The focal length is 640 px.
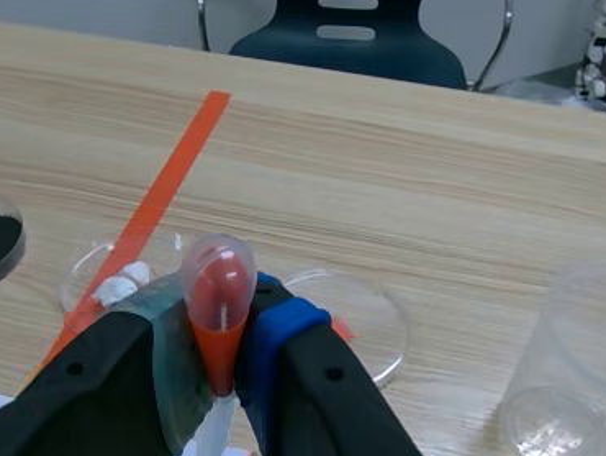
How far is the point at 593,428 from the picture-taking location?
280 millimetres

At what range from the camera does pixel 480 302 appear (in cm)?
40.6

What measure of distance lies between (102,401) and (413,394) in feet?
0.963

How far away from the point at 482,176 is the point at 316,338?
42.5 centimetres

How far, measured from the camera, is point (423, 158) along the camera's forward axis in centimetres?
50.9

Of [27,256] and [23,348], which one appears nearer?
[23,348]

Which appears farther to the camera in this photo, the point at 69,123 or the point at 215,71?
the point at 215,71

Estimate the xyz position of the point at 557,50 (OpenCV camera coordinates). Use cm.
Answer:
(68.7, -47.8, 178.7)

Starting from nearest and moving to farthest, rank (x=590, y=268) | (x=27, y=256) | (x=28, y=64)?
(x=590, y=268) < (x=27, y=256) < (x=28, y=64)

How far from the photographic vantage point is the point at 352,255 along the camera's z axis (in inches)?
16.96

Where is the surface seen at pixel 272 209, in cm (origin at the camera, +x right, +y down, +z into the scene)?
(-2.2, -1.3, 46.0)

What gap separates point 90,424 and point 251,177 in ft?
1.337

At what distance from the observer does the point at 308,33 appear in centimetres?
120.7

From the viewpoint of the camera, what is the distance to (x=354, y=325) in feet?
1.260

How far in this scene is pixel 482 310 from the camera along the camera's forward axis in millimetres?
402

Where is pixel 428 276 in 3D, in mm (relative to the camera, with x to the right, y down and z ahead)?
(81, 32, 420)

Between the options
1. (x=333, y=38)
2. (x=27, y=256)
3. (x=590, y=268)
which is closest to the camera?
(x=590, y=268)

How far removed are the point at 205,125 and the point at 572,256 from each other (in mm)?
295

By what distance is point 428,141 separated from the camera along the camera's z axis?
525 millimetres

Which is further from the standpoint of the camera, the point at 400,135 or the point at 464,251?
the point at 400,135

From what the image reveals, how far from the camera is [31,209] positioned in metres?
0.448

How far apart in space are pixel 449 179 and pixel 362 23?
79.3 cm

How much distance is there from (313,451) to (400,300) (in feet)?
1.079
